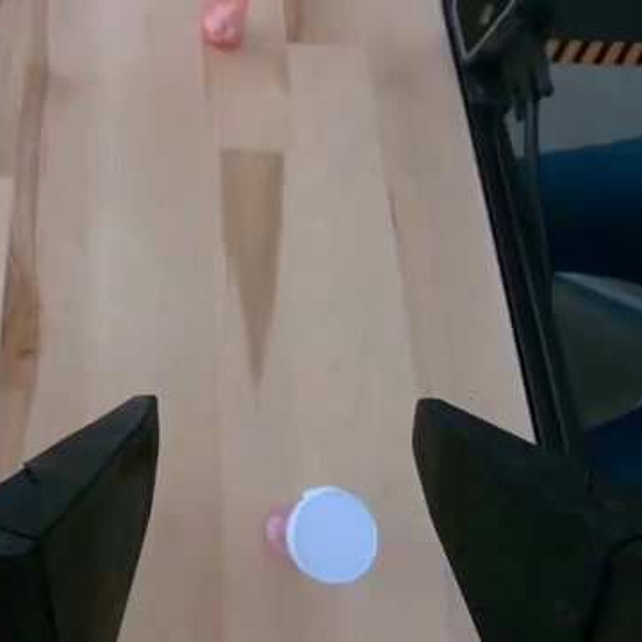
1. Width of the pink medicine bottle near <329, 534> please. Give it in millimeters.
around 30mm
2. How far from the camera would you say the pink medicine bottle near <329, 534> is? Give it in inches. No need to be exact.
around 7in
